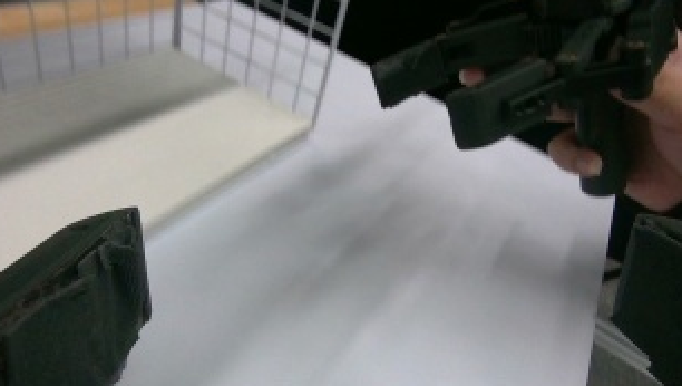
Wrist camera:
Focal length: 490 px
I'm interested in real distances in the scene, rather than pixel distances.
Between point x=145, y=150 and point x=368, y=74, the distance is 29.6 cm.
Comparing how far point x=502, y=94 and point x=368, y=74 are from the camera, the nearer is point x=502, y=94.
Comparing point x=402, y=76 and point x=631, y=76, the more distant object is point x=402, y=76.
